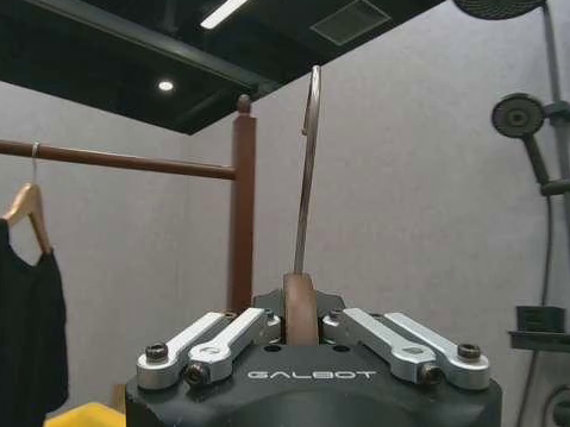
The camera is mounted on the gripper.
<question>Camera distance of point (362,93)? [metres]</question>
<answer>Its depth is about 1.780m.</answer>
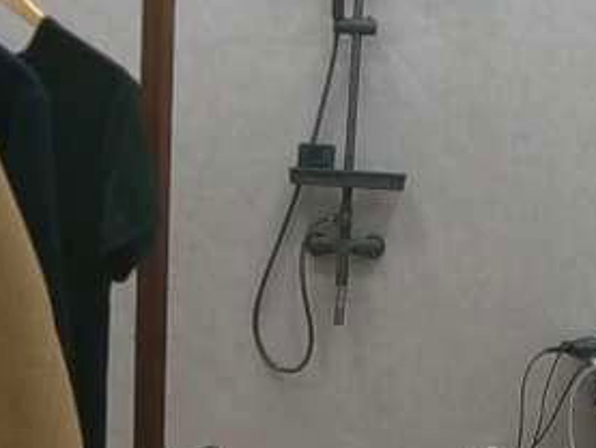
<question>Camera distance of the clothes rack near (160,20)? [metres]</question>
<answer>Its depth is about 1.311m.</answer>
